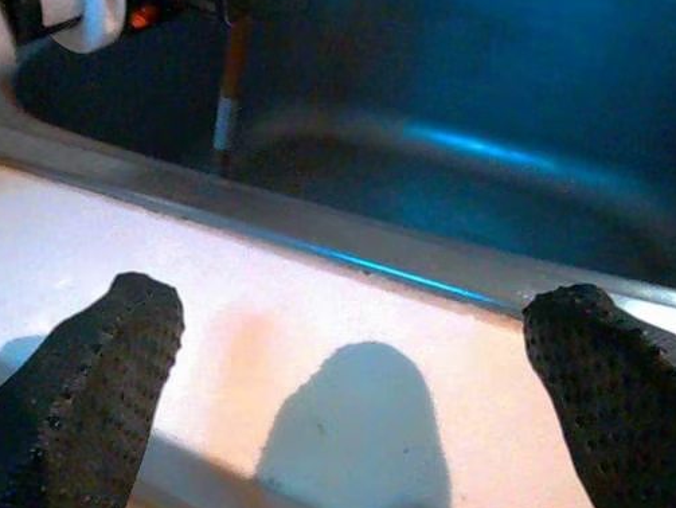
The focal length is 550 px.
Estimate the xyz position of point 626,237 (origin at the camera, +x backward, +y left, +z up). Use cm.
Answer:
(-42.6, -22.3, 1.3)

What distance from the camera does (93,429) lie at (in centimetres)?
6.7

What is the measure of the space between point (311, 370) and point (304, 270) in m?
0.034

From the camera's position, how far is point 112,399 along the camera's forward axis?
7.2cm

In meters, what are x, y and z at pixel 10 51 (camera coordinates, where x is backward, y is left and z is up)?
(-0.146, 0.092, 0.057)

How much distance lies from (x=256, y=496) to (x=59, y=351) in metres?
0.061

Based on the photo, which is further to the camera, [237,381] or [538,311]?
[237,381]

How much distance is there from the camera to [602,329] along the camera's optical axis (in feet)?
0.264

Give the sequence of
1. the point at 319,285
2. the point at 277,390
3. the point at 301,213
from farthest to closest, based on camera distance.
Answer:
the point at 301,213 > the point at 319,285 > the point at 277,390

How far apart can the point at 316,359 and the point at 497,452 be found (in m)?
0.045

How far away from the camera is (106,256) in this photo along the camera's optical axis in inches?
6.25

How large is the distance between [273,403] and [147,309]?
0.048 meters

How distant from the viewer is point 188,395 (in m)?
0.124

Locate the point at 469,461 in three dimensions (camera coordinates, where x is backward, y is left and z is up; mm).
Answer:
(-112, -27, -43)

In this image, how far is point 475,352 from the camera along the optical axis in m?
0.132

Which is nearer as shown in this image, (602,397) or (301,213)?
(602,397)

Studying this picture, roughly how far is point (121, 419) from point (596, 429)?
0.228ft

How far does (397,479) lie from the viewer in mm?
110

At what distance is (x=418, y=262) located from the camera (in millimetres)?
154

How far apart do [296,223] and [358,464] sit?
0.258ft

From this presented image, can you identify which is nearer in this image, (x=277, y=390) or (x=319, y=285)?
(x=277, y=390)

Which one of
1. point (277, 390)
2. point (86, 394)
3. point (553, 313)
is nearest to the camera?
point (86, 394)

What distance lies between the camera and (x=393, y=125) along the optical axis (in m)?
0.515
